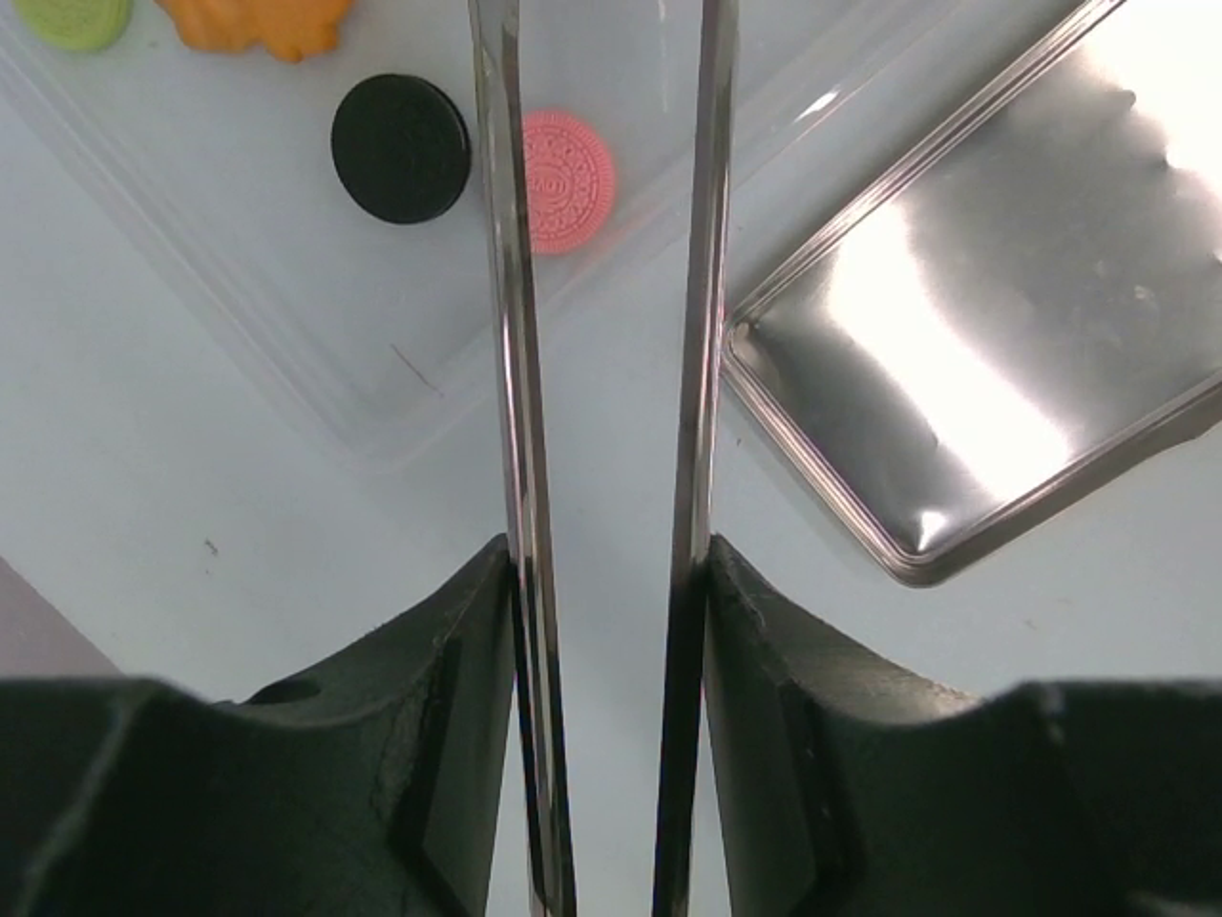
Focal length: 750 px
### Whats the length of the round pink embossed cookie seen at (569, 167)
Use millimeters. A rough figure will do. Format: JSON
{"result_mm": 41}

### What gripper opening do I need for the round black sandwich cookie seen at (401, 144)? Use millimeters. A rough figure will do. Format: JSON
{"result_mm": 46}

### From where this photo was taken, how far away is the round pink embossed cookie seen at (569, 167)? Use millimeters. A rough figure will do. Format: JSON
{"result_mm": 239}

